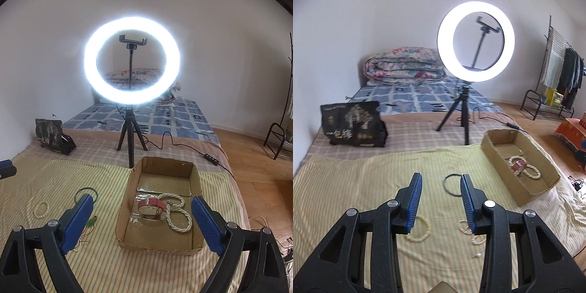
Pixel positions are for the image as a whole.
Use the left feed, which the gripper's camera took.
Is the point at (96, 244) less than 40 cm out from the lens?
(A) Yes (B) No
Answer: A
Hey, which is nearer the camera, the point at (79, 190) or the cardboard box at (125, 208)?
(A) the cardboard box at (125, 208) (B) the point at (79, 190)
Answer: A
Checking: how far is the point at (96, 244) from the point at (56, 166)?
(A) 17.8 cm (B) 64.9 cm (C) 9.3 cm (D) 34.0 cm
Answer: D
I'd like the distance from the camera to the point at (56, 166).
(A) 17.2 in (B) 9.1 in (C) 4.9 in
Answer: A
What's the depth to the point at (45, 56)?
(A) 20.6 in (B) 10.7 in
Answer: A
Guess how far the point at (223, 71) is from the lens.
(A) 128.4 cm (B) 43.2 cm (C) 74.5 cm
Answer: A
